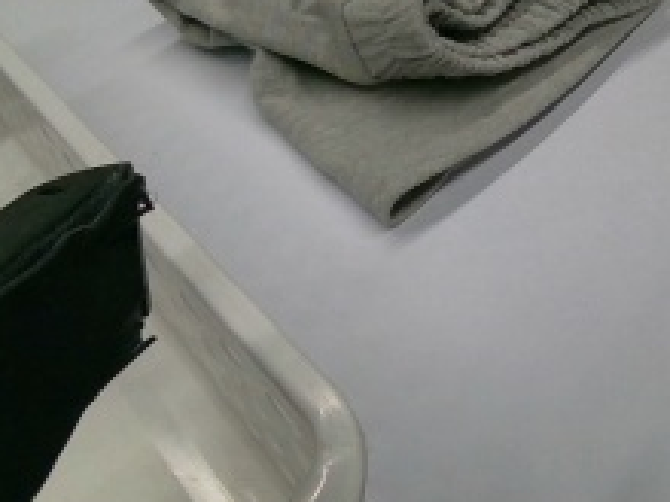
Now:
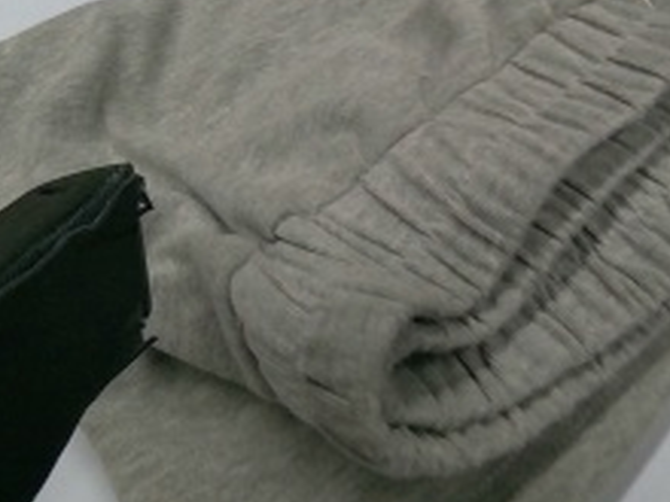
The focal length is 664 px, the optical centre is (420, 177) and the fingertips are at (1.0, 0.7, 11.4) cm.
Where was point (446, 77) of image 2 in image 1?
out of view
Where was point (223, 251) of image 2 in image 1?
[338, 0]
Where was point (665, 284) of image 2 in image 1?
out of view
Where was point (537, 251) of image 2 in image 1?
out of view
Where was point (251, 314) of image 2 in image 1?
[354, 16]
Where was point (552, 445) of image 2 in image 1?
[522, 87]
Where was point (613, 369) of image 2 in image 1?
[553, 45]
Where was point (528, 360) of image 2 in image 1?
[504, 37]
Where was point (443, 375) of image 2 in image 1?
[457, 40]
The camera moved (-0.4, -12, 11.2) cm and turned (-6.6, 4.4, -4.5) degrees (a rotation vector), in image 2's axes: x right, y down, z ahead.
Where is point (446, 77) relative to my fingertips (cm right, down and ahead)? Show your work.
Match in image 1: out of view, so can't triangulate
Depth by eye ≈ 17.2 cm
Right of the camera = (x − centre x) × depth ÷ focal length = (446 − 420) × 17.2 ÷ 664 = 0.7 cm
Down from the camera = (y − centre y) × depth ÷ focal length = (77 − 177) × 17.2 ÷ 664 = -2.6 cm
From the fingertips = (right, down, depth) − fingertips = (0.7, -2.6, 17.2) − (1.0, 0.7, 11.4) = (-0.3, -3.3, 5.8) cm
Between the fingers? no
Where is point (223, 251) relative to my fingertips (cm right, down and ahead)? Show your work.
Match in image 1: (338, 0)
Lens distortion: small
Corrected for the turn = (338, 0) rotated by (6.6, -4.4, 4.5) degrees = (299, -96)
Parallax in y = -96 − 251 = -347 px
Pixels from centre = -96 − 177 = -273 px
Depth = (focal length × move down − pixels from centre × move ahead) ÷ parallax = (664 × (-12) − (-273) × 11.2) ÷ (-347) = (-7968 − (-3057.6)) ÷ (-347) = -4910.4 ÷ (-347) = 14.2 cm
Right of the camera = (x − centre x) × depth ÷ focal length = (223 − 420) × 14.2 ÷ 664 = -4.2 cm
Down from the camera = (y − centre y) × depth ÷ focal length = (251 − 177) × 14.2 ÷ 664 = 1.6 cm
From the fingertips = (right, down, depth) − fingertips = (-4.2, 1.6, 14.2) − (1.0, 0.7, 11.4) = (-5.2, 0.9, 2.8) cm
Between the fingers? no
